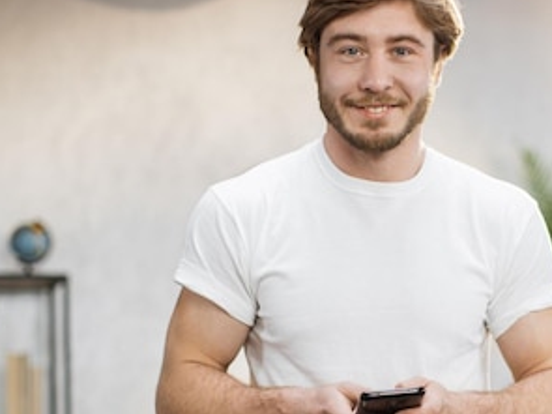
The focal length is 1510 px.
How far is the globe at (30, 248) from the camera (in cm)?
484.8
